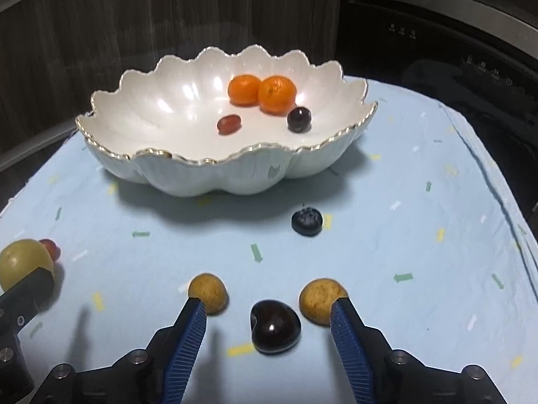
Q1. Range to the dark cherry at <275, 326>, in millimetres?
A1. Estimated at 132 millimetres.

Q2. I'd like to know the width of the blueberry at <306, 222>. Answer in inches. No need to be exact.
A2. roughly 1 inch

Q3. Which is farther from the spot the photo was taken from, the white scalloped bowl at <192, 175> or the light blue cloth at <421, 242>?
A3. It's the light blue cloth.

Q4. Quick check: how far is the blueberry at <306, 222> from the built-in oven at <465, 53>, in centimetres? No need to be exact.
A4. Roughly 46 centimetres in a straight line.

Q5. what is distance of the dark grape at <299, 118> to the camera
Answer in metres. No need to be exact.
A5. Around 0.27 metres.

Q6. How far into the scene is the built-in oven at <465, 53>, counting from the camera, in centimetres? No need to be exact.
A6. The built-in oven at <465, 53> sits about 32 centimetres away.

